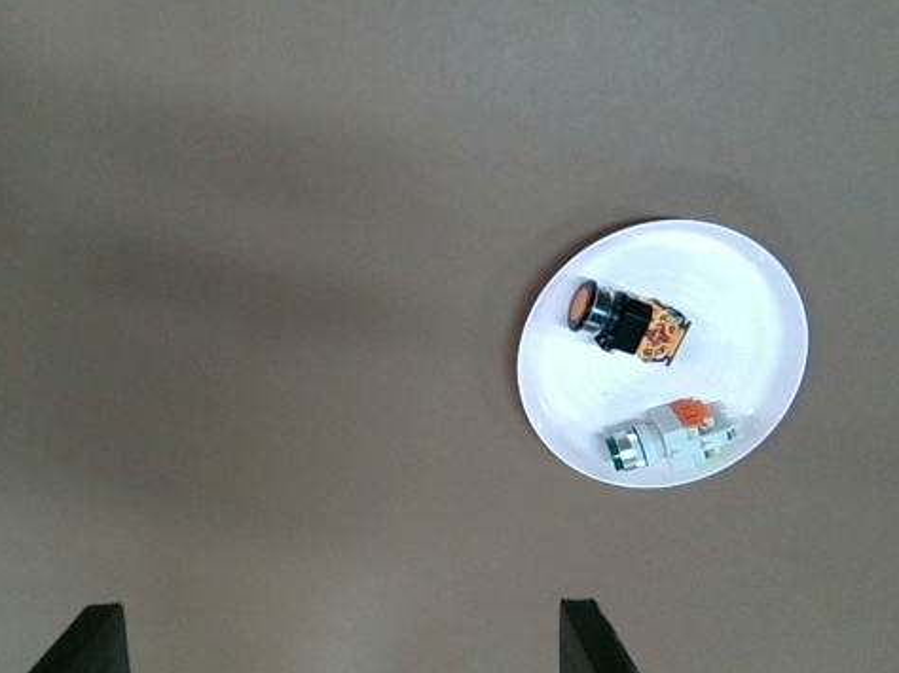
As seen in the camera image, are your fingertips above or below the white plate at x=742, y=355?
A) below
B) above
A
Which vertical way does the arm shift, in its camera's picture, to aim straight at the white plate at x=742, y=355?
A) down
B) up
B
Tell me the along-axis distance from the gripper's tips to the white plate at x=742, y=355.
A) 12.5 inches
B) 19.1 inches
A
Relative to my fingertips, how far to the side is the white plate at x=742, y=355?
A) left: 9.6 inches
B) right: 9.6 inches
B
